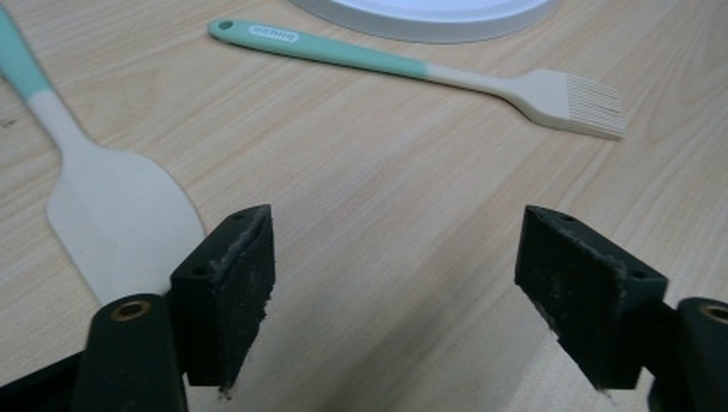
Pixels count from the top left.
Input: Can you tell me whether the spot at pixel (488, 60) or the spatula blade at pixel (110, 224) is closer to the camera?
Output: spatula blade at pixel (110, 224)
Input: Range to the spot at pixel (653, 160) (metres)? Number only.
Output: 0.171
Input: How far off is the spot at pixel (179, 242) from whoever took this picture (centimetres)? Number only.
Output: 13.4
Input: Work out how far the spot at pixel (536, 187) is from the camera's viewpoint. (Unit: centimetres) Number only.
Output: 15.9
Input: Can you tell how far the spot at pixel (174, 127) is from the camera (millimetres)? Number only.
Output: 157
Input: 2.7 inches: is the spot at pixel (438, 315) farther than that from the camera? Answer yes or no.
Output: Yes
